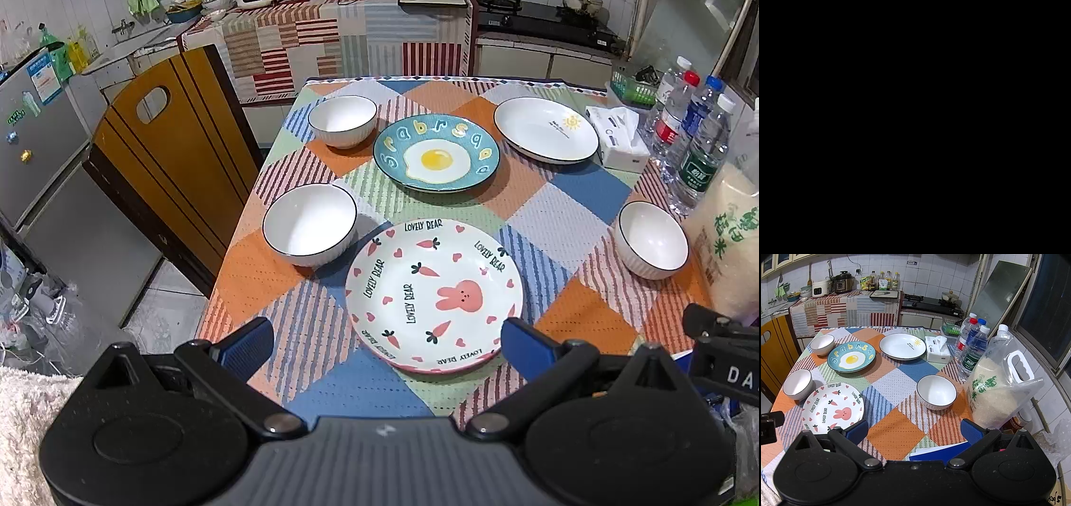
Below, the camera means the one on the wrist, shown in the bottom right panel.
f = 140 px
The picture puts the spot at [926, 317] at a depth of 1410 millimetres.
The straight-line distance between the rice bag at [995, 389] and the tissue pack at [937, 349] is 317 millimetres.
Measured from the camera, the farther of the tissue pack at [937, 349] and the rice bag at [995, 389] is the tissue pack.
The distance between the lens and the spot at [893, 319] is 1398 millimetres.
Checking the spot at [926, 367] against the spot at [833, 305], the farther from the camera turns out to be the spot at [833, 305].
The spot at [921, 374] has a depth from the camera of 543 millimetres.
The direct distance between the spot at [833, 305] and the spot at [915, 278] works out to 1010 millimetres.
